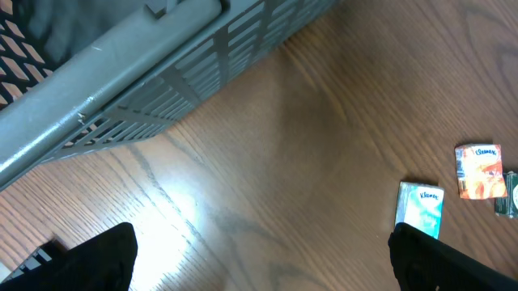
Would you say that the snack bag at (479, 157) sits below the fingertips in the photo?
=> No.
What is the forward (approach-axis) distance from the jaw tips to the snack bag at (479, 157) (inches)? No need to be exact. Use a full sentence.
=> The snack bag at (479, 157) lies ahead of the gripper tips, along the gripper axis, by 10in.
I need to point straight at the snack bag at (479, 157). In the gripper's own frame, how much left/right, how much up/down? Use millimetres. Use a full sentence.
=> The sideways and vertical offset from the gripper's axis to the snack bag at (479, 157) is 298mm right and 97mm down.
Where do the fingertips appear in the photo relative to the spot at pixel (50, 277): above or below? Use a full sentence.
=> The fingertips appear above the spot at pixel (50, 277) in the photo.
